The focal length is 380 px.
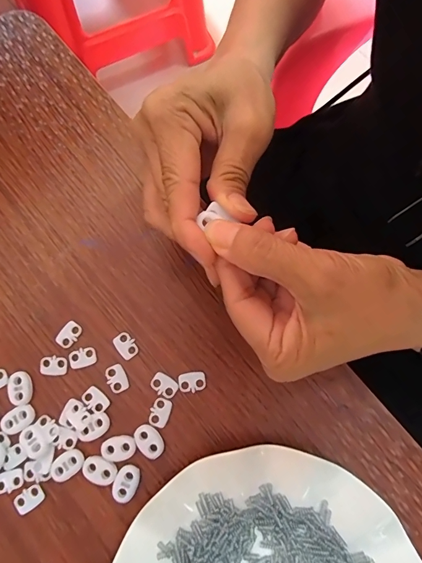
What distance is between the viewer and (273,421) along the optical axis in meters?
0.263

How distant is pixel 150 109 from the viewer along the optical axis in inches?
7.51

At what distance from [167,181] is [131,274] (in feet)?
0.361

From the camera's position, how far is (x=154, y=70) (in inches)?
36.42

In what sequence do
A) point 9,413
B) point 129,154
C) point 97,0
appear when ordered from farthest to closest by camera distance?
1. point 97,0
2. point 129,154
3. point 9,413

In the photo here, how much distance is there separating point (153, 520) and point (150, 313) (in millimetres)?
130

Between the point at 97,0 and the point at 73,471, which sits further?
the point at 97,0

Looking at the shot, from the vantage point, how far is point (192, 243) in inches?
7.38

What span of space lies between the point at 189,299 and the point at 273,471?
126 millimetres

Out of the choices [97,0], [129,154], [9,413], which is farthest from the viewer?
[97,0]

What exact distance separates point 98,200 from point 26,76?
0.130 metres

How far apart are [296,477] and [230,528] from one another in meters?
0.052

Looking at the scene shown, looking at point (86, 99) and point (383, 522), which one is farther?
point (86, 99)

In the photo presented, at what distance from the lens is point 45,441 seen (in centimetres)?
25.0

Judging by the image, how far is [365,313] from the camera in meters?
0.174

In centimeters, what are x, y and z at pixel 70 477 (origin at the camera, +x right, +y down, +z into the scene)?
(-9.2, 12.8, 24.7)

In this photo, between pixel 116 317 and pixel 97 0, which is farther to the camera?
pixel 97 0

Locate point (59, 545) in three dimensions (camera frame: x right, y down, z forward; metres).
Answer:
(-0.099, 0.171, 0.244)

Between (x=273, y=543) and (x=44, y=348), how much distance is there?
7.83 inches

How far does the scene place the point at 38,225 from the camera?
0.293 meters

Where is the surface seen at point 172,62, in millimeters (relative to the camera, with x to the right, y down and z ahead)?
(-95, -540, 928)

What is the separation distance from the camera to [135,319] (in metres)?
0.274

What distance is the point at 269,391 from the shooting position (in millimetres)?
266
